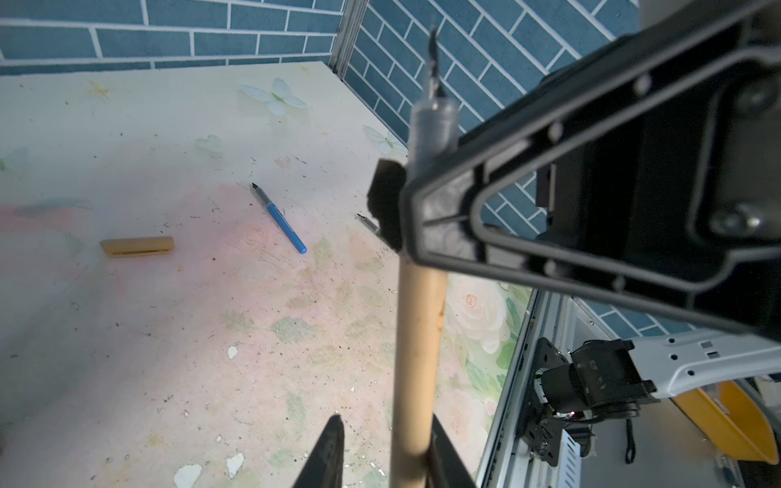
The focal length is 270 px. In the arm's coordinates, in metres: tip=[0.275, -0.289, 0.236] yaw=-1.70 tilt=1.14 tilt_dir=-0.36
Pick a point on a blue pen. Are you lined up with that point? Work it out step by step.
Blue pen: at (272, 209)
Where the gripper would land if lowered straight down: (377, 425)
Offset right in the picture ≈ -0.058 m
Offset up in the picture ≈ 0.274 m
Picture right, in the arm's axes = (cos(yaw), sin(yaw)) = (cos(-1.70), sin(-1.70)) = (-0.129, -0.992)
Picture up, in the arm's axes = (-sin(yaw), cos(yaw)) = (0.992, -0.129)
Move = offset right × picture right + offset up × picture up = -0.058 × (-0.129, -0.992) + 0.274 × (0.992, -0.129) = (0.279, 0.022) m
Goal = tip + move = (0.275, -0.289) + (0.279, 0.022) = (0.554, -0.267) m
Length of the move = √(0.279² + 0.022²) = 0.280 m
Lined up (within 0.02 m)? 0.280 ≥ 0.02, so no
